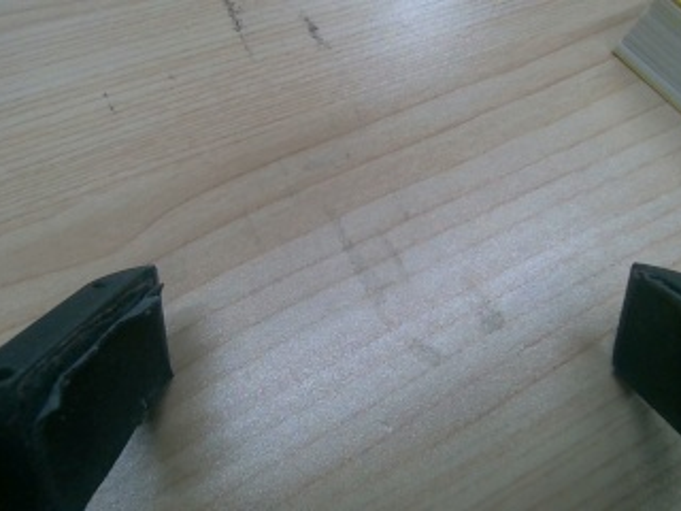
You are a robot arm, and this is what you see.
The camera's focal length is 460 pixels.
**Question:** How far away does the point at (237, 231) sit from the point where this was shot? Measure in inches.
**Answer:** about 4.4in

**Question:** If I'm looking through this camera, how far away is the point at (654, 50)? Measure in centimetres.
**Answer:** about 12.7cm

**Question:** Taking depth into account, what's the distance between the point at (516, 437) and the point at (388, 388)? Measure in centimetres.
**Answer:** about 2.6cm

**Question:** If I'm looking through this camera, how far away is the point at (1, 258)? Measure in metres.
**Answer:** about 0.108m

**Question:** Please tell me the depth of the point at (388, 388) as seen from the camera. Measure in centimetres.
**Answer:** about 9.5cm

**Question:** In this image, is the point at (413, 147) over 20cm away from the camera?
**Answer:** no

